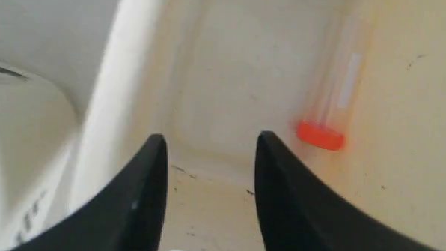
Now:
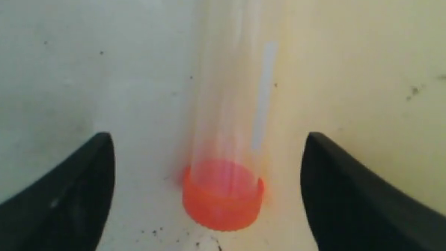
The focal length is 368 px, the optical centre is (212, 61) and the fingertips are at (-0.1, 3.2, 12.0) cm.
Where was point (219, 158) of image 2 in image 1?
[320, 109]
